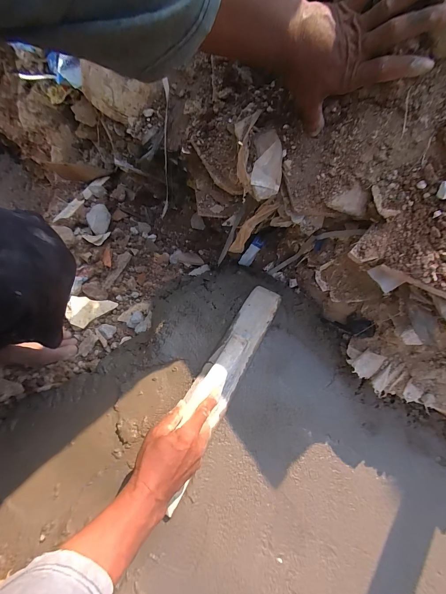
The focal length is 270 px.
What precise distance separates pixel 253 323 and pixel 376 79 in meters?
0.367

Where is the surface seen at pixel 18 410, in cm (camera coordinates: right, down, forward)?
(-36.6, 20.4, 48.6)

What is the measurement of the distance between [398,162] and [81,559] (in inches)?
21.55

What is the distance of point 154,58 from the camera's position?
8.95 inches

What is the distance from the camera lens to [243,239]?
1.523ft

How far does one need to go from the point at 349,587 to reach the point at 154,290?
0.588 metres

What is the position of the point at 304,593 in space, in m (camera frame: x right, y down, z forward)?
(0.112, 0.407, 0.372)

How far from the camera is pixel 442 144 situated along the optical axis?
0.299 meters

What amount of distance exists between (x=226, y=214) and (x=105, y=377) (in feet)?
1.206

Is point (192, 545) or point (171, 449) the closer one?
point (171, 449)

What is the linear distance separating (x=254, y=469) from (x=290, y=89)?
570 millimetres

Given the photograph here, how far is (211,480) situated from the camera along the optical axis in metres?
0.425

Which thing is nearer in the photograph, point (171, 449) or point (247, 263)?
point (171, 449)

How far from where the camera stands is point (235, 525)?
0.406 metres

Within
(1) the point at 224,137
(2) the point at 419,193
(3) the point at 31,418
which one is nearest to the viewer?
(2) the point at 419,193

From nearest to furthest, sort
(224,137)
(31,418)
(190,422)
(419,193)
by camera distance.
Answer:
(419,193)
(190,422)
(224,137)
(31,418)

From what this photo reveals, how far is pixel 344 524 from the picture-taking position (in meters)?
0.401

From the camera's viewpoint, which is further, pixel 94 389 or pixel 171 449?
pixel 94 389

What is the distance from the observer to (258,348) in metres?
0.488

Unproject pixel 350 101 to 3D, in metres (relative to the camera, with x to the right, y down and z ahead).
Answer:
(0.153, -0.235, 0.326)

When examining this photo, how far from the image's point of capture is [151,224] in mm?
668

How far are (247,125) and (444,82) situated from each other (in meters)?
0.225

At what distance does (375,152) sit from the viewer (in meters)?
0.333
